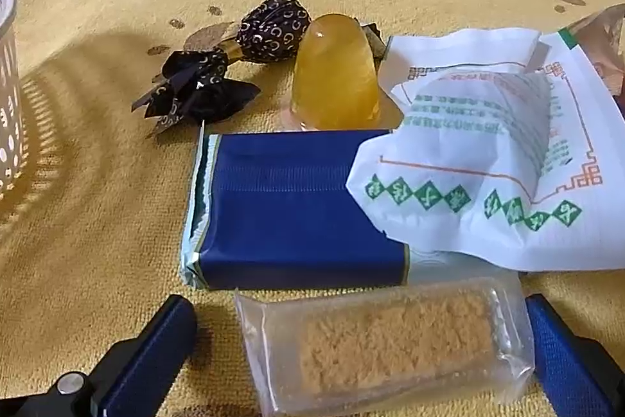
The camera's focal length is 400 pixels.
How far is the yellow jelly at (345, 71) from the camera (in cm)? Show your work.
Real size ≈ 2.9 cm
Opposite edges: (294, 71), (374, 71)
Apparent size = 374 − 294 = 80 px
Distance from the camera = focal length × real size / apparent size = 400 × 2.9 / 80 = 14.5 cm
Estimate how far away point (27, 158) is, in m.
0.14
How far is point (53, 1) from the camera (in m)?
0.23
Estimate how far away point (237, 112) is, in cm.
16.0
